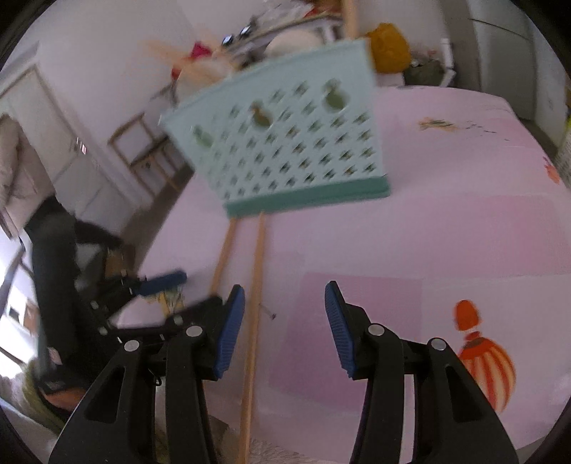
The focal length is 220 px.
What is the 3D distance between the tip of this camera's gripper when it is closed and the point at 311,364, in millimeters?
55

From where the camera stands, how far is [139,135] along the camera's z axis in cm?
143.7

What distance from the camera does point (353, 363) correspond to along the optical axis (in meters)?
0.066

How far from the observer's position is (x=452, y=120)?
0.232 m

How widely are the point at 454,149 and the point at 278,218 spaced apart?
0.242 metres

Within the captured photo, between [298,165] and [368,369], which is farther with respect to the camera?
[298,165]

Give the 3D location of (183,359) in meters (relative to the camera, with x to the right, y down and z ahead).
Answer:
(-0.034, 0.042, 0.061)

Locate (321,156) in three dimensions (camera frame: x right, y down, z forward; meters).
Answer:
(0.032, -0.067, 0.176)

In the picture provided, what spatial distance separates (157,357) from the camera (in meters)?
0.067

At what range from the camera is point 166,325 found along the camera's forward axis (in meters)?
0.138

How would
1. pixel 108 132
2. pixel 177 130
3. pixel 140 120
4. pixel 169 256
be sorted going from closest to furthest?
pixel 177 130 < pixel 169 256 < pixel 108 132 < pixel 140 120

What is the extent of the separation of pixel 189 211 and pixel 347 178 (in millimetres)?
240

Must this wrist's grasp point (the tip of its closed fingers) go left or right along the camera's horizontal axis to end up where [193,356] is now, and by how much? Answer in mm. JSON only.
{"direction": "left", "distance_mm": 33}

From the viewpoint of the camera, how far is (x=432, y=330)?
0.365ft

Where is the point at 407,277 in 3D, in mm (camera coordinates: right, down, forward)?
(92, 31, 142)

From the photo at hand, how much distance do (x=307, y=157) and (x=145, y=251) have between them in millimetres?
1402

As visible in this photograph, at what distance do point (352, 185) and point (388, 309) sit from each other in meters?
0.116

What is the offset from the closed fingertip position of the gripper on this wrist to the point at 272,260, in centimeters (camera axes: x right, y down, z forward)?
(-1.1, -1.4, 7.1)

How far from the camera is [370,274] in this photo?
0.512 feet

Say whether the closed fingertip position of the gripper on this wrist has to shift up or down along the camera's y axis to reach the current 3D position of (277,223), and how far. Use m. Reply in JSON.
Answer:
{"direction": "up", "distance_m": 0.049}

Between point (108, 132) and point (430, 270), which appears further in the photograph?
point (108, 132)

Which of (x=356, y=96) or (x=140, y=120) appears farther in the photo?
(x=140, y=120)

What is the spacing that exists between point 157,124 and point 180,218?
6.146ft

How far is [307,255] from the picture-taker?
0.621 ft

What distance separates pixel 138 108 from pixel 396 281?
2.150 metres

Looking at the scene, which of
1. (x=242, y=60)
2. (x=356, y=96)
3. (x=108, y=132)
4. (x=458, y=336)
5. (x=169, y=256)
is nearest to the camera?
(x=458, y=336)

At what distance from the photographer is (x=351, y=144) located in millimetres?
162
